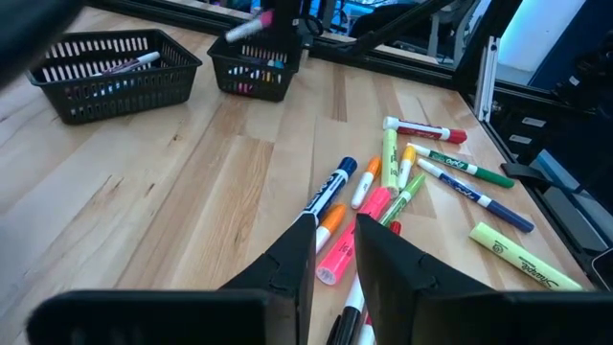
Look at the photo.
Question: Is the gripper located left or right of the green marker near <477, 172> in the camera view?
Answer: left

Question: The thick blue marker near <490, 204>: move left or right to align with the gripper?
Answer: left

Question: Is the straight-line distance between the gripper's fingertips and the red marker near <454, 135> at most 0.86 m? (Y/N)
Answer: Y

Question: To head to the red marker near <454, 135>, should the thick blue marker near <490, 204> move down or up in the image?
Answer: up

